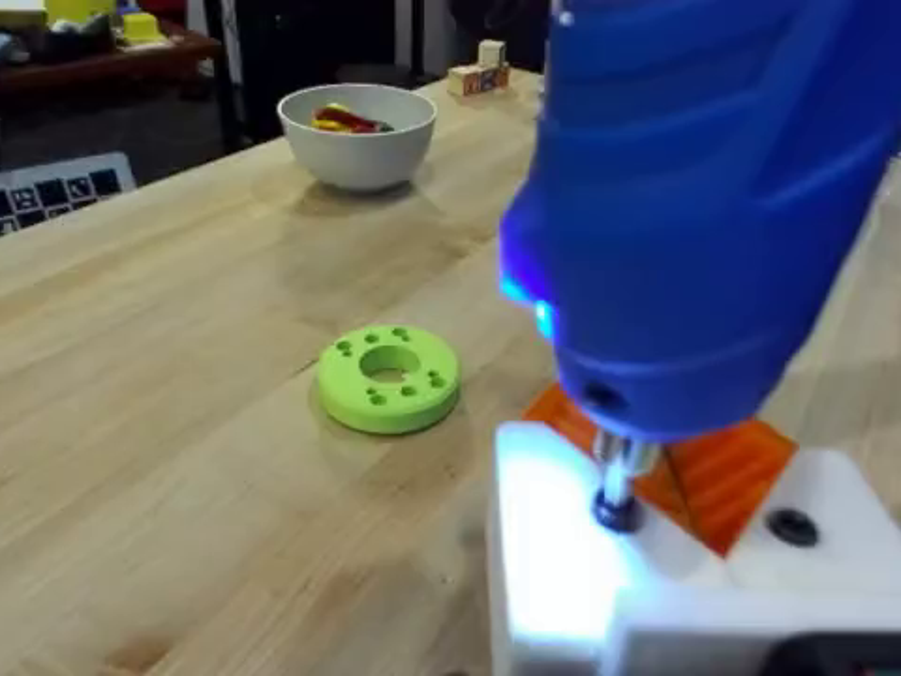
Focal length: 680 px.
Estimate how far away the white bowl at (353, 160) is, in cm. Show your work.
Actual size ≈ 13.0 cm
Edge pixels: (288, 138), (430, 138)
Size in pixels = 430 - 288 = 142 px
Distance = focal length × actual size / size in pixels = 680 × 13.0 / 142 = 62.3 cm
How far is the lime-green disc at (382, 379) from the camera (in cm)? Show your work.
Actual size ≈ 8.5 cm
Edge pixels: (318, 379), (458, 379)
Size in pixels = 458 - 318 = 140 px
Distance = focal length × actual size / size in pixels = 680 × 8.5 / 140 = 41.3 cm
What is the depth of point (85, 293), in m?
0.505
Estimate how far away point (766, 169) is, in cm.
9.1
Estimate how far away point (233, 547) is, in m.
0.336
